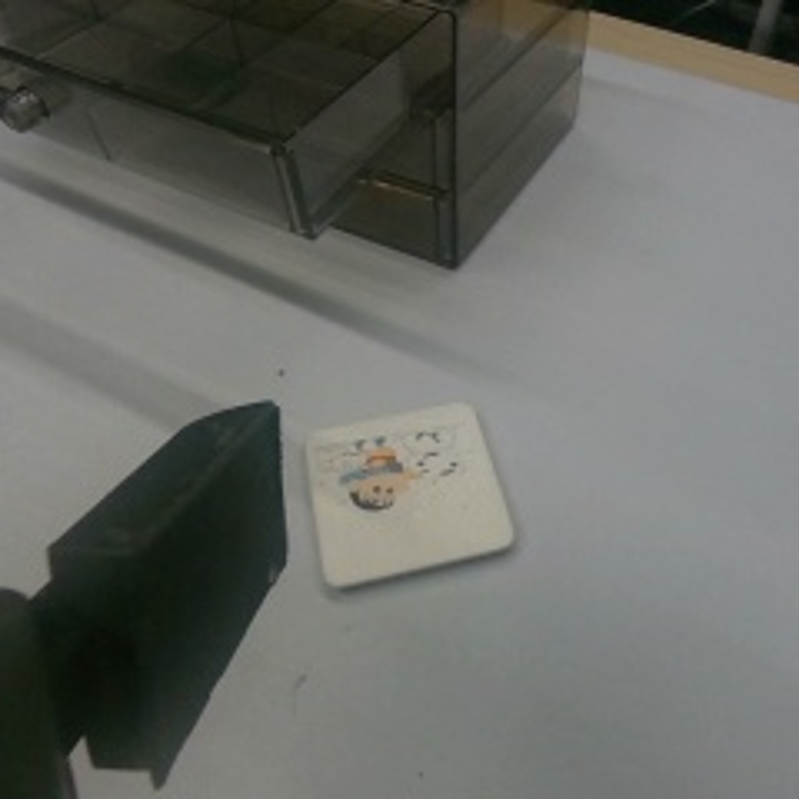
The width of the card is 5.7 cm.
